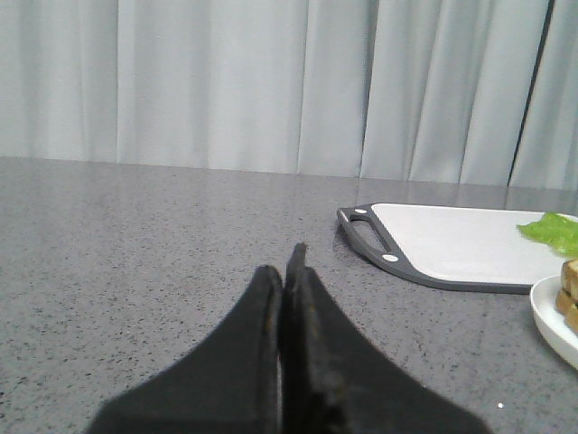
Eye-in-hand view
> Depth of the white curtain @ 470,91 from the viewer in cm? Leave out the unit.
78.1
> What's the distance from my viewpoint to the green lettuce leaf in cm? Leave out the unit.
51.6
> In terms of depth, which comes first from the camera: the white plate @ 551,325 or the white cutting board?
white plate
